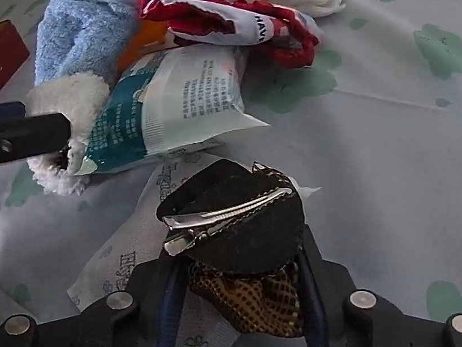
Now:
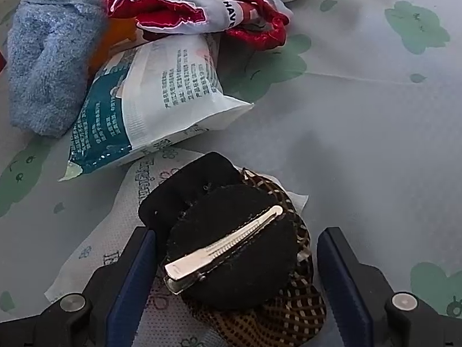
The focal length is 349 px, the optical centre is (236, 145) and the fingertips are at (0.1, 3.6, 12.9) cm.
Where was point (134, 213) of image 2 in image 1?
[153, 214]
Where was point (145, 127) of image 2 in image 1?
[162, 133]
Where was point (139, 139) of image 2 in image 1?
[155, 145]
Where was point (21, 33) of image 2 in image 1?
[52, 27]
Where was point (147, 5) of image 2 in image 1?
[180, 11]
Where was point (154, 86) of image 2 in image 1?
[176, 94]
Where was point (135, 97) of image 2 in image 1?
[157, 102]
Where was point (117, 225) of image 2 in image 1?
[138, 226]
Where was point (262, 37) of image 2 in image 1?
[291, 55]
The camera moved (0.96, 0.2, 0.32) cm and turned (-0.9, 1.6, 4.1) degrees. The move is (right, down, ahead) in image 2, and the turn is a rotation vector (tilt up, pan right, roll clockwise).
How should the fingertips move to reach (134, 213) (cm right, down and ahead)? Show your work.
In image 1: (153, 214)
Lens distortion: too large to triangulate
Depth by eye ≈ 14.3 cm
Right of the camera ≈ -4.4 cm
Down from the camera ≈ 2.9 cm
From the fingertips = (right, down, depth) - fingertips = (-4.4, 2.9, 14.3) - (0.1, 3.6, 12.9) = (-4.5, -0.7, 1.4) cm
Between the fingers? no
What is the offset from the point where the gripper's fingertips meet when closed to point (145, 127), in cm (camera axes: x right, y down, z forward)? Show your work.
In image 1: (162, 133)
Lens distortion: too large to triangulate
Depth by eye ≈ 14.7 cm
Right of the camera ≈ -4.0 cm
Down from the camera ≈ -0.8 cm
From the fingertips = (right, down, depth) - fingertips = (-4.0, -0.8, 14.7) - (0.1, 3.6, 12.9) = (-4.1, -4.4, 1.8) cm
Between the fingers? no
